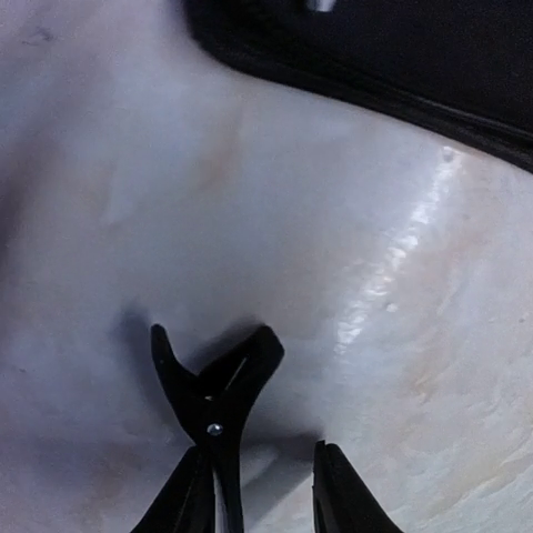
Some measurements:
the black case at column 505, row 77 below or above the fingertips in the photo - above
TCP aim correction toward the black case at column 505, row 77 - 5.2 centimetres right / 9.5 centimetres up
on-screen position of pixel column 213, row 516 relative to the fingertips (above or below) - below
